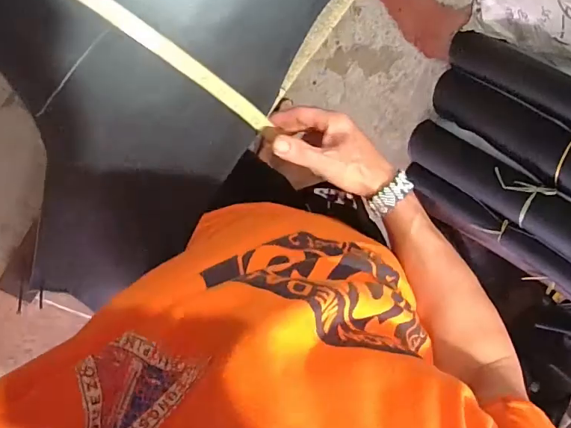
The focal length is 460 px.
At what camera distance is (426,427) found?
22.0cm

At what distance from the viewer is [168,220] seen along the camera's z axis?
48.5 centimetres

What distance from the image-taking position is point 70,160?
0.405m

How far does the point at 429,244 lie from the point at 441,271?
0.096 ft

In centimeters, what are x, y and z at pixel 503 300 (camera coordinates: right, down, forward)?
(127.4, 52.4, 241.6)

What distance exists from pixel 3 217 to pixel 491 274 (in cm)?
224.1

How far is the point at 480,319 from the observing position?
40.7 cm

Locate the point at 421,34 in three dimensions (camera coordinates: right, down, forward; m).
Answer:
(0.518, -0.620, 1.525)

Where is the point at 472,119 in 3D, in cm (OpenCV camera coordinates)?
(73.8, -33.5, 165.4)

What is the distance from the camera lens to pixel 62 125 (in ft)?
1.262

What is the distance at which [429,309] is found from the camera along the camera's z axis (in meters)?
0.435

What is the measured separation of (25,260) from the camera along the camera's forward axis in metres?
0.441

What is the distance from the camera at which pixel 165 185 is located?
46.1 centimetres

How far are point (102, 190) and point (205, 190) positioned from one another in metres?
0.110

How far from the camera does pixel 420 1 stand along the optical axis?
4.802 feet
